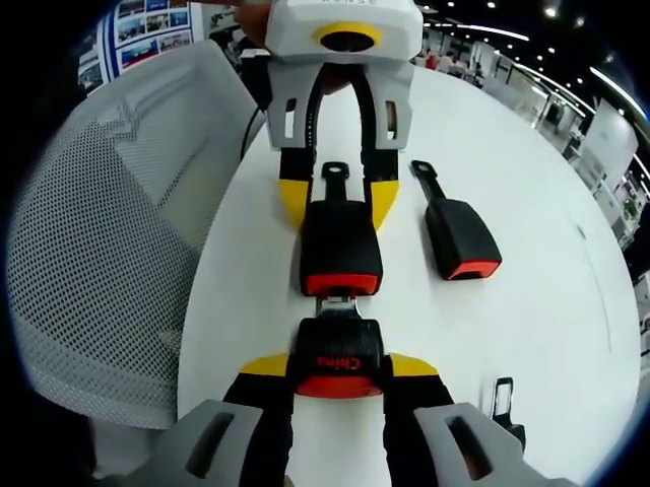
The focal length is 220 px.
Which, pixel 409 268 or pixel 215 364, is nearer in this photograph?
pixel 215 364

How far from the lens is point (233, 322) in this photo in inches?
5.44

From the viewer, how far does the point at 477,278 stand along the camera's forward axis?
6.00 inches

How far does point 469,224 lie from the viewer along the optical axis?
0.502ft

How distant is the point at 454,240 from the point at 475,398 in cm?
12.5

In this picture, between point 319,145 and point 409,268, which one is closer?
point 409,268

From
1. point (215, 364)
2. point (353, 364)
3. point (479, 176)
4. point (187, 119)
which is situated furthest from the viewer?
point (479, 176)

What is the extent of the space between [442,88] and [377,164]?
828mm

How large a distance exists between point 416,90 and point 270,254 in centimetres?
66.0

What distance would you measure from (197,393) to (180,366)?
0.03 m

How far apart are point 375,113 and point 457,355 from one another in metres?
0.18

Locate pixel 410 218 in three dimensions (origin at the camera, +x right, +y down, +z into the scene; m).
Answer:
(0.074, -0.031, 0.192)

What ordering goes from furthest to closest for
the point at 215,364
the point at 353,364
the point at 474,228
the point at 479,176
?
the point at 479,176 → the point at 474,228 → the point at 215,364 → the point at 353,364

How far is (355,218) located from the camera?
0.16 metres

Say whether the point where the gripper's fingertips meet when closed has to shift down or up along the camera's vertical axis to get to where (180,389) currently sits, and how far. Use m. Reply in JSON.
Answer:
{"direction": "down", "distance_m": 0.040}

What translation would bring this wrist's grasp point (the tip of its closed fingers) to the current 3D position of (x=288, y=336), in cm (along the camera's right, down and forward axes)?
(-3.3, -0.5, 1.0)

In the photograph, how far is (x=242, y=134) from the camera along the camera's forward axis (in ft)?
0.91

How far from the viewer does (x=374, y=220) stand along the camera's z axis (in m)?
0.16

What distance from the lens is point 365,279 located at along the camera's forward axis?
0.430 feet

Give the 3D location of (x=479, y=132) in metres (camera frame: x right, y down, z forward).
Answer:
(0.337, -0.272, 0.348)

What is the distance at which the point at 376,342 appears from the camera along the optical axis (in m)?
0.11

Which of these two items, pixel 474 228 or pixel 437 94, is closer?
pixel 474 228

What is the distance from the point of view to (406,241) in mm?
178

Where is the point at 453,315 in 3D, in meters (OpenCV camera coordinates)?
(0.094, 0.049, 0.143)

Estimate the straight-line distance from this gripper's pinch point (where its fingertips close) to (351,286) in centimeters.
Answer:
4.2

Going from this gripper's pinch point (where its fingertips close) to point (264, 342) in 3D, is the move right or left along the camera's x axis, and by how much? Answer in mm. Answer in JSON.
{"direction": "left", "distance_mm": 49}

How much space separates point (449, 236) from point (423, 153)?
6.78 inches
